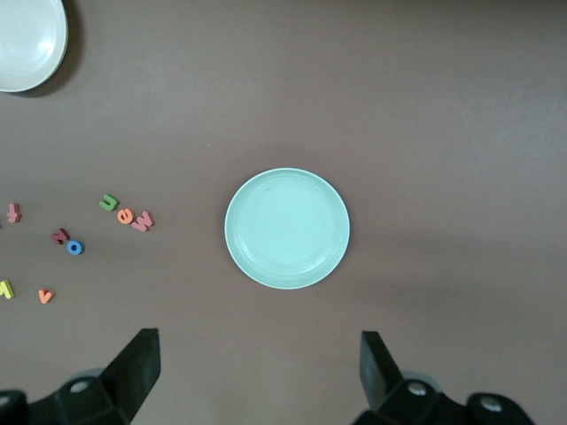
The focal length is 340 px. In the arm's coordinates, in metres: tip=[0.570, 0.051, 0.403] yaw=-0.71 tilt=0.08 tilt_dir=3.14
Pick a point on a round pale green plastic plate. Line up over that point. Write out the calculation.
Round pale green plastic plate: at (286, 223)
Where the gripper would land: (290, 209)
Gap right in the picture ≈ -0.007 m
Gap up in the picture ≈ -0.023 m
Picture right, in the arm's axes = (cos(yaw), sin(yaw)) = (cos(-0.71), sin(-0.71)) = (0.758, -0.652)
Picture up, in the arm's axes = (-sin(yaw), cos(yaw)) = (0.652, 0.758)
Move = gap right × picture right + gap up × picture up = -0.007 × (0.758, -0.652) + (-0.023) × (0.652, 0.758) = (-0.020, -0.013) m
Target = tip + move = (0.570, 0.051) + (-0.020, -0.013) = (0.550, 0.038) m
Distance to move = √((-0.020)² + (-0.013)²) = 0.024 m
Lined up to begin with (within 0.02 m)? 0.024 ≥ 0.02, so no
